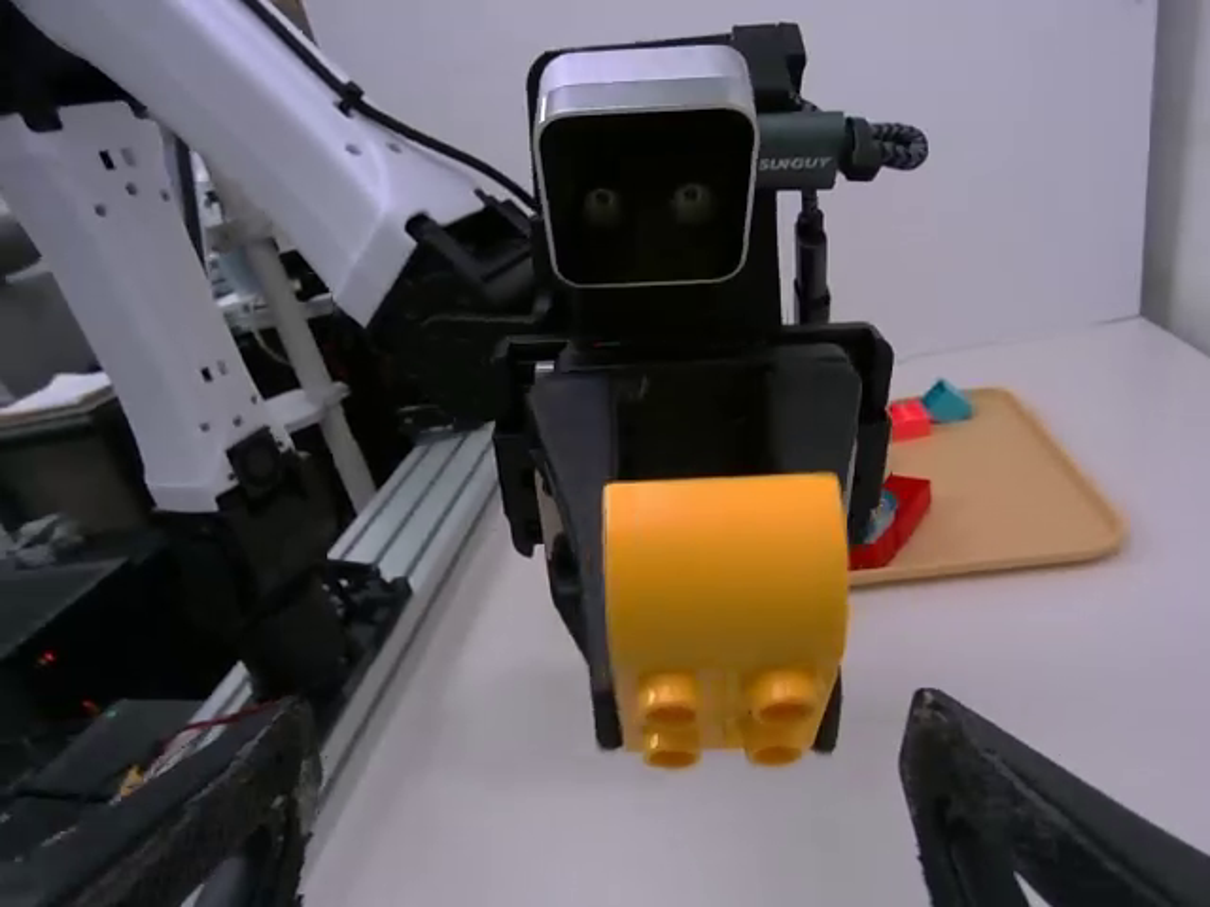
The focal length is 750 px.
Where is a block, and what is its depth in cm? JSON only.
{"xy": [728, 596], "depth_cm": 9.5}
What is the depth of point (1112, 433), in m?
0.590
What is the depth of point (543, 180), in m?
0.146
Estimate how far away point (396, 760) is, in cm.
46.8
